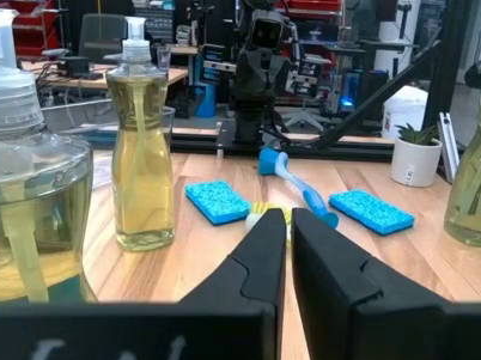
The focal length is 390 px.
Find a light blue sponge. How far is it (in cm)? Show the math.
Position in the image: (355, 203)
Edges: (337, 194), (403, 228)
Apparent span = √((403 − 337)² + (228 − 194)²) = 74 px
Physical span ≈ 10.6 cm
Depth = focal length × physical span / apparent span = 390 × 10.6 / 74 = 55.9 cm
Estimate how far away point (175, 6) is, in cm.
460.6
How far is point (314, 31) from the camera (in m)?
4.352
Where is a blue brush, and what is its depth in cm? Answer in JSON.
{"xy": [273, 159], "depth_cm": 67.6}
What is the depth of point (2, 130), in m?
0.134
